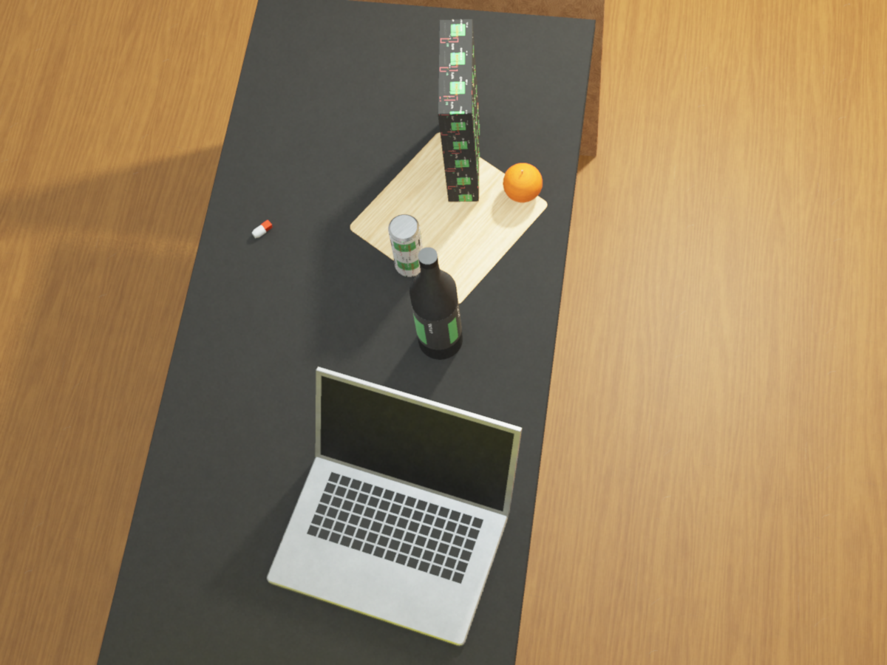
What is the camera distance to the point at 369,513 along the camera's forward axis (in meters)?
2.429

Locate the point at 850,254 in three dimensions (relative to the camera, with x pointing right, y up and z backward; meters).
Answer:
(0.885, 0.170, -3.276)

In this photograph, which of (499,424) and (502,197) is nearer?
(499,424)

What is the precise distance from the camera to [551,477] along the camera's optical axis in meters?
3.099

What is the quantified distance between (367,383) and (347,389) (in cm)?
3.7

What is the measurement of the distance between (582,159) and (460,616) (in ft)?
4.566

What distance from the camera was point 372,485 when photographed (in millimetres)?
2449

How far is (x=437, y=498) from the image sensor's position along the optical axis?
2433 millimetres

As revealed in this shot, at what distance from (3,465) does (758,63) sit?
1.921 meters

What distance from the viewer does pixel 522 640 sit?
2.958 m

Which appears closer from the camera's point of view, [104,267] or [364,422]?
[364,422]

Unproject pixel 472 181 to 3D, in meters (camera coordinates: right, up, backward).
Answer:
(0.051, 0.262, -2.615)

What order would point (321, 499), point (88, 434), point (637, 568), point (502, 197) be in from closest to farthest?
point (321, 499) → point (502, 197) → point (637, 568) → point (88, 434)

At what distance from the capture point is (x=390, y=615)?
2355 mm

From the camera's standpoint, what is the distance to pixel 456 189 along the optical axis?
2.640m

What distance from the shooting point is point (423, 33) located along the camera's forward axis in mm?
2845

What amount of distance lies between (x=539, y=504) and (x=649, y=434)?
275 millimetres

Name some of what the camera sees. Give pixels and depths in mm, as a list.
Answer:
- bottle [435, 308]: 2381 mm
- can [406, 244]: 2511 mm
